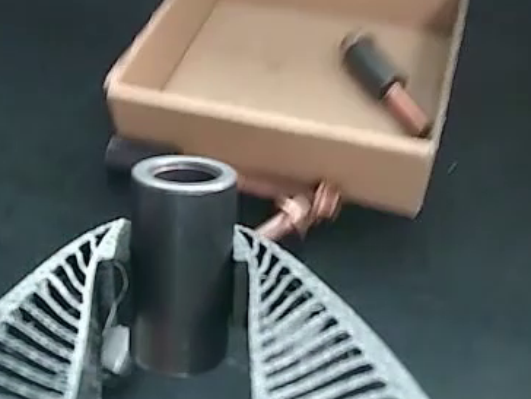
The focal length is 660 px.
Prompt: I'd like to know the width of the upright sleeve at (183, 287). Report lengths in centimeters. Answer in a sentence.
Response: The real-world width of the upright sleeve at (183, 287) is close to 1.8 centimeters.

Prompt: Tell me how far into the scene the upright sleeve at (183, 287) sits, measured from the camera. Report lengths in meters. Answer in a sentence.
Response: The distance from the camera to the upright sleeve at (183, 287) is 0.119 meters.

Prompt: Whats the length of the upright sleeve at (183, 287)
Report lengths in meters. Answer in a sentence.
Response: Based on the photo, the length of the upright sleeve at (183, 287) is estimated at 0.041 meters.

